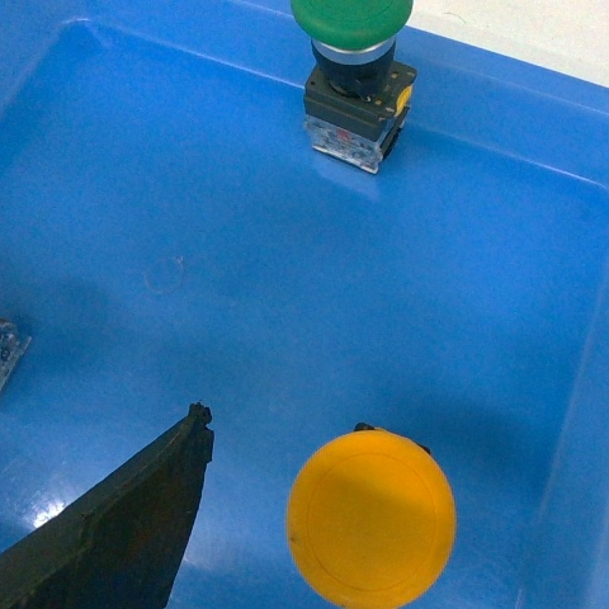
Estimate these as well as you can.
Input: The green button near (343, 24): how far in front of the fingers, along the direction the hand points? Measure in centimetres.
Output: It's 9.9 cm.
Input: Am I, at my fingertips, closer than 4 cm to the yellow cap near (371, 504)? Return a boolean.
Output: True
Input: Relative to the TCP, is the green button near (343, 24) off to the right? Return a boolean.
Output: False
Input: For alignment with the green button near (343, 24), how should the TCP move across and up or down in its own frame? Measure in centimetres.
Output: Shift 1.9 cm left and 7.1 cm up.
